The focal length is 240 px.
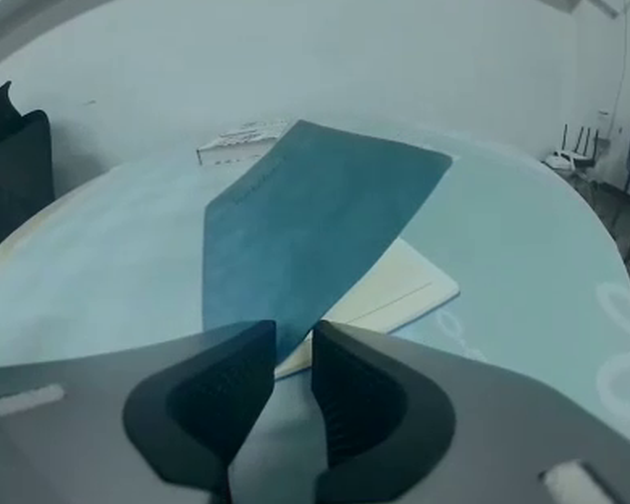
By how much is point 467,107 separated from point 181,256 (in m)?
1.275

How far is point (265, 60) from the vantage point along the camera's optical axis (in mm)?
676

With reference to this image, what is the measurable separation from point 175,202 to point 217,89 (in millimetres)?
642

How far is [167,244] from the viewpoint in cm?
23.1

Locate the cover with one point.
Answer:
(304, 220)

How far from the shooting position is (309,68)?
0.723 m

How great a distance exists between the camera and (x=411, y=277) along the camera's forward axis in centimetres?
16.8

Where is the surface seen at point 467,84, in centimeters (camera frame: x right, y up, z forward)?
(71.3, 71.9, 84.8)

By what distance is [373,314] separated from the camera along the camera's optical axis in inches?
6.02

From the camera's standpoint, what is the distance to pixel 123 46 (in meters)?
0.514

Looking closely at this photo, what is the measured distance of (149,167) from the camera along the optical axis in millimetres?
508

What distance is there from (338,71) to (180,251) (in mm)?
878

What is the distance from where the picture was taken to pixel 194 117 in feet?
2.394

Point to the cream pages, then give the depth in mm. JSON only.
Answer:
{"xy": [399, 293], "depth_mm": 160}

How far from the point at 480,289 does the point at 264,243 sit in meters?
0.155

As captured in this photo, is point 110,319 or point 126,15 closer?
point 110,319

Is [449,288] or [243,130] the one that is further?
[243,130]

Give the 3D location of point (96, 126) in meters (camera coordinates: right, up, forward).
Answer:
(-0.845, 0.450, 0.645)

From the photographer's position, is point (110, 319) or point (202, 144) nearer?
point (110, 319)
